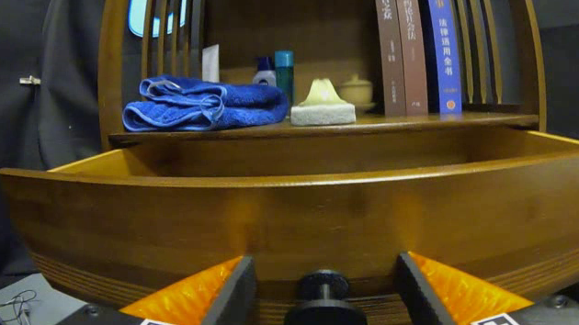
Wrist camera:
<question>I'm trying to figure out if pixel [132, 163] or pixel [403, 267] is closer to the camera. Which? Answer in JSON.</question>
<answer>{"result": "pixel [403, 267]"}</answer>
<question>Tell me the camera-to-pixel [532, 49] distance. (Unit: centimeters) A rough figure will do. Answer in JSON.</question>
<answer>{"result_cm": 24}</answer>
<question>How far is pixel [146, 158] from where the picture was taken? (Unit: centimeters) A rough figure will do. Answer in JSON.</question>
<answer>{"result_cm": 37}</answer>
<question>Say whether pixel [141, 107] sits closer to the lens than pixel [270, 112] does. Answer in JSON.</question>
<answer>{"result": true}</answer>
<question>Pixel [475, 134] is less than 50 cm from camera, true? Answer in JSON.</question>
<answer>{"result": true}</answer>
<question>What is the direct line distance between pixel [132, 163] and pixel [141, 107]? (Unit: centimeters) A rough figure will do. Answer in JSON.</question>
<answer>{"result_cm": 8}</answer>
